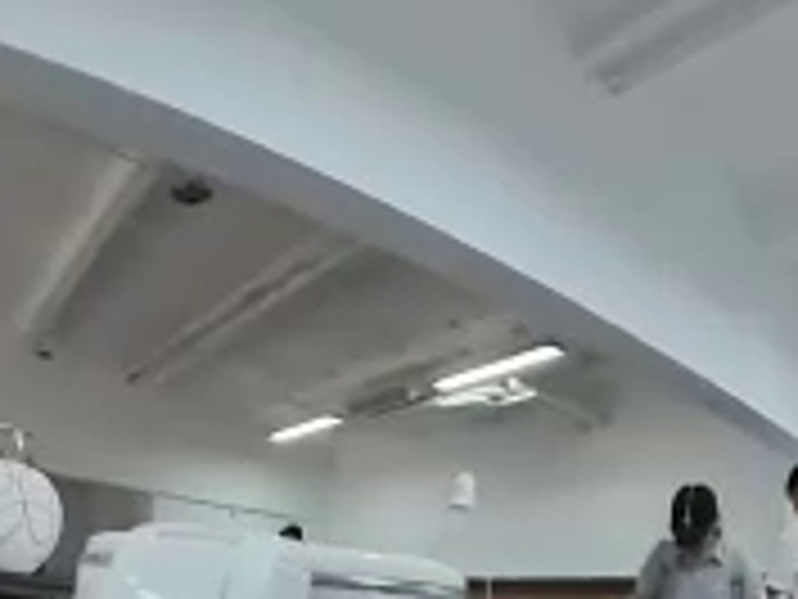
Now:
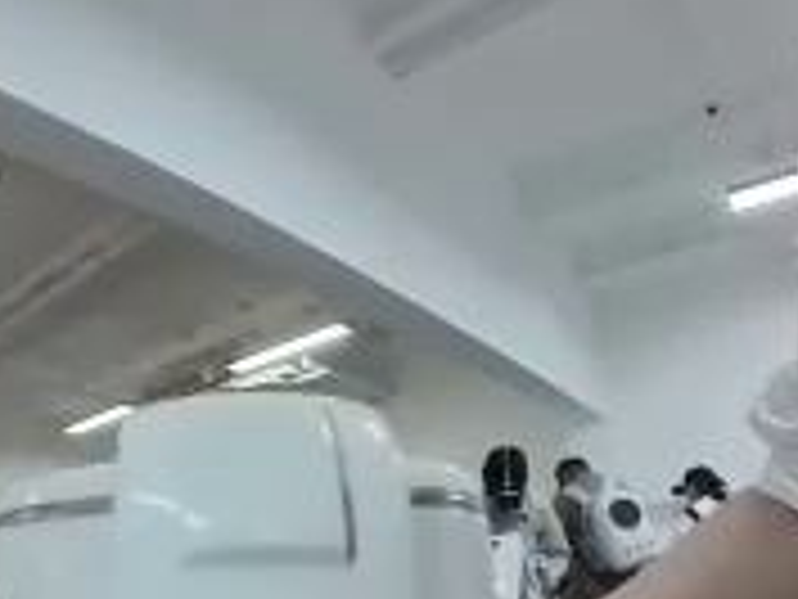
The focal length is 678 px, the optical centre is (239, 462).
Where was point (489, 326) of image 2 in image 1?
[705, 357]
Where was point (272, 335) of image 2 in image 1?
[481, 355]
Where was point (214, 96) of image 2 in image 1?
[417, 119]
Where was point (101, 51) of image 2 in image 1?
[304, 79]
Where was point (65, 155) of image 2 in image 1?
[268, 180]
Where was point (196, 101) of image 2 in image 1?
[398, 124]
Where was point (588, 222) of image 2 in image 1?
out of view
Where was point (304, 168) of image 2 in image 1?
[509, 190]
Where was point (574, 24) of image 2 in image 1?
[797, 34]
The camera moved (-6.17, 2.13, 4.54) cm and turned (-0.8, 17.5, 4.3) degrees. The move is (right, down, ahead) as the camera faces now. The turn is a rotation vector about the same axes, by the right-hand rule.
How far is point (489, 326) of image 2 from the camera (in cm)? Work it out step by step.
Same point in image 1: (705, 357)
Lens distortion: too large to triangulate
Depth ≈ 326.6 cm
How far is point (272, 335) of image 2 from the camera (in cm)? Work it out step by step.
Same point in image 1: (481, 355)
Lens distortion: too large to triangulate
Depth ≈ 552.7 cm
